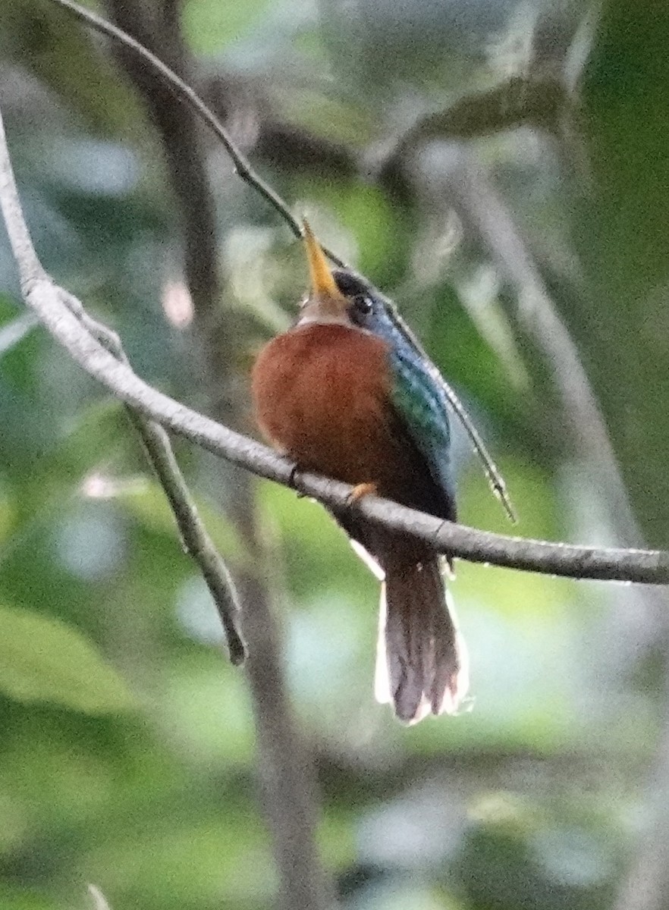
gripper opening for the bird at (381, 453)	5.5cm
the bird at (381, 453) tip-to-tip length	18.5cm
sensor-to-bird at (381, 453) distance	65.7cm
